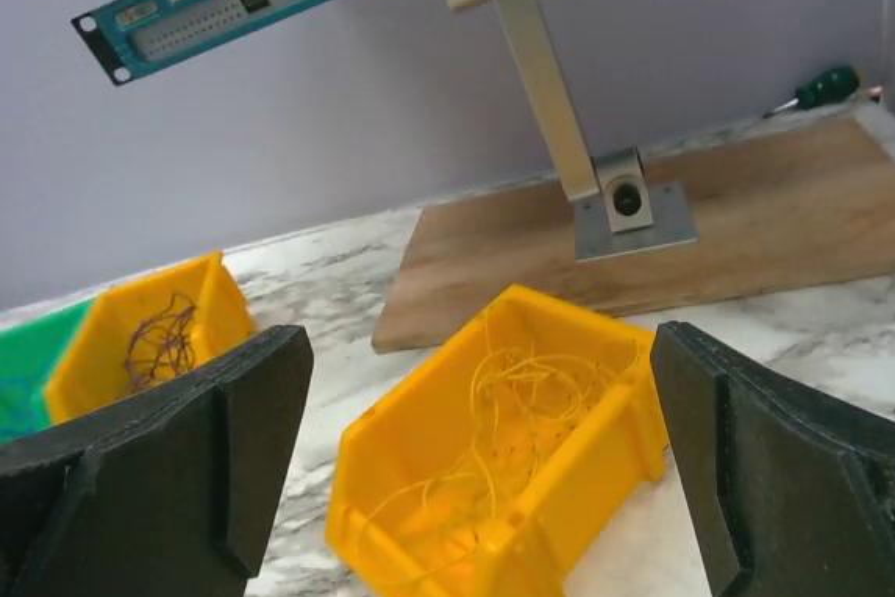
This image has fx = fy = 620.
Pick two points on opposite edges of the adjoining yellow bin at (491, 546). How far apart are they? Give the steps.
Real size ≈ 18.3 cm
Edges: (381, 593), (644, 330)
Apparent size = √((644 − 381)² + (593 − 330)²) = 372 px
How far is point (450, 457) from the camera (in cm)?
37.2
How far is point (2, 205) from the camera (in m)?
0.76
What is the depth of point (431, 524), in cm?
35.4
